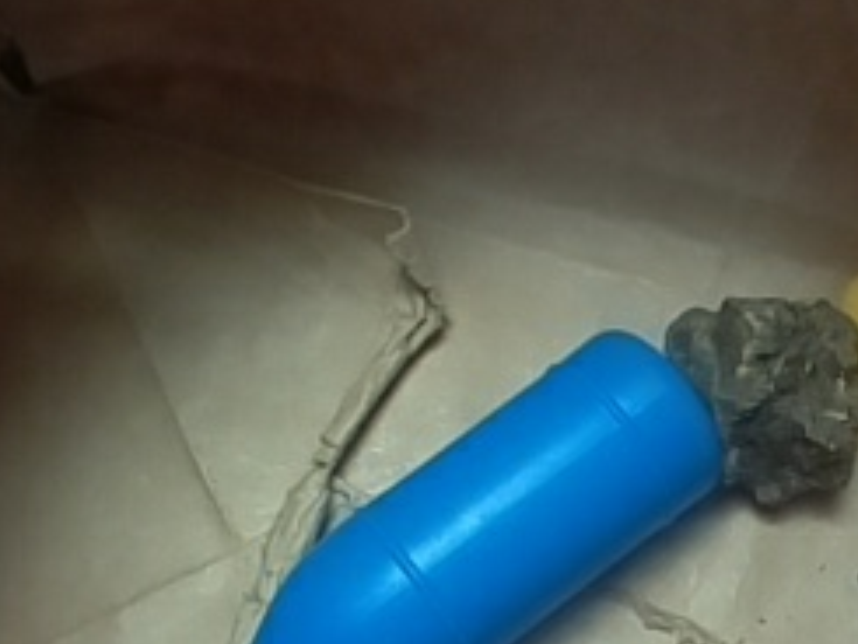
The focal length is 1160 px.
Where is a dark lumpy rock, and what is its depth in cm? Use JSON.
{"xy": [772, 362], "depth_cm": 19.0}
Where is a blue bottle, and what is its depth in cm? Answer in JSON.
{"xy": [450, 565], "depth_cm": 17.8}
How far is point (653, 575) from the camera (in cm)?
20.6
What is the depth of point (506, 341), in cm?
21.8
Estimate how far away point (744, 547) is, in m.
0.207
